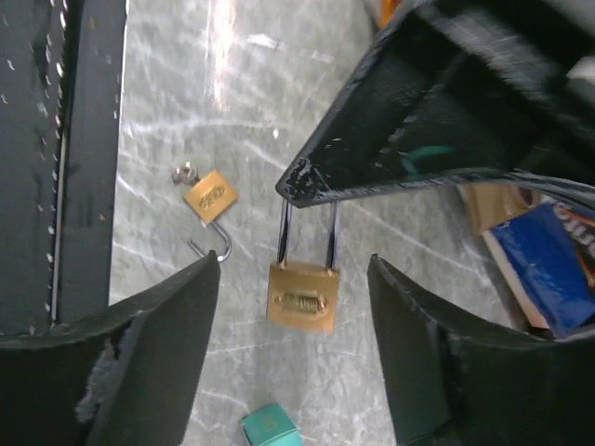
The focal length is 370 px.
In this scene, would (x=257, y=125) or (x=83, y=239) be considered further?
(x=257, y=125)

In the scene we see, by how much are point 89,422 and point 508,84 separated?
0.13 meters

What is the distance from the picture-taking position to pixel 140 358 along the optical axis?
8.1cm

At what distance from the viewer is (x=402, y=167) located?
129 millimetres

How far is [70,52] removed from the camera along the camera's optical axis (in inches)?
11.02

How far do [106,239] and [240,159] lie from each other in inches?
5.13

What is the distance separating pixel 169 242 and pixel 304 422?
222mm

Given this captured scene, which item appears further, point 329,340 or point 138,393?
point 329,340

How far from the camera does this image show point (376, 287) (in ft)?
0.43

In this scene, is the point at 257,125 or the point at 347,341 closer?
the point at 257,125

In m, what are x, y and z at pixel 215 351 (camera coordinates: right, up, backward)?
(-0.080, -0.117, -0.326)

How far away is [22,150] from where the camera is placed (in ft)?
0.87

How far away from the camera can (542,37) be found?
3.87 inches

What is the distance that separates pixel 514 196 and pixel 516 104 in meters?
0.34

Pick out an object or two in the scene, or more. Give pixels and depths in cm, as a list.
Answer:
- teal block (270,427): 31.4 cm
- brass padlock (301,295): 15.4 cm
- small open padlock (209,197): 31.2 cm

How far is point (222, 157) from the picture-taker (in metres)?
0.33

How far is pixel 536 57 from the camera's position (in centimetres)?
10.0

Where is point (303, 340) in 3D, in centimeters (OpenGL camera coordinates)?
(-0.1, -11.8, -36.2)
